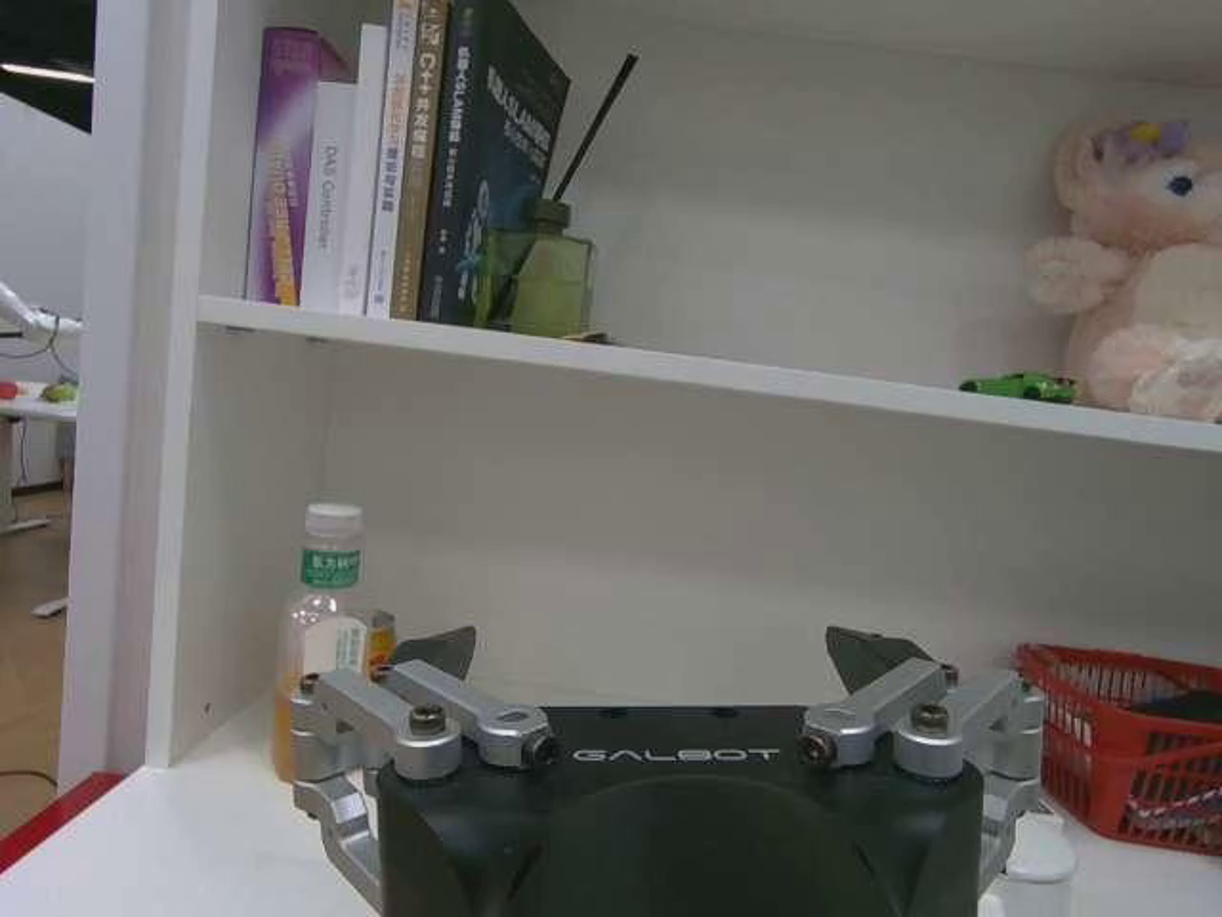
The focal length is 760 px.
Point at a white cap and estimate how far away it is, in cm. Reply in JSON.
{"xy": [329, 520], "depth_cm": 54.6}
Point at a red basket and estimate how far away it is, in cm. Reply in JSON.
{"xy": [1138, 774], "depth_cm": 60.5}
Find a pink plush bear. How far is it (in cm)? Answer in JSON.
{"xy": [1135, 272], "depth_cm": 63.5}
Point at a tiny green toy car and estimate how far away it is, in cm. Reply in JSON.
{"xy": [1033, 386], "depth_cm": 55.7}
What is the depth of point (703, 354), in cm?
74.7
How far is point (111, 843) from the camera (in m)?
0.47
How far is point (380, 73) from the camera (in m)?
0.55
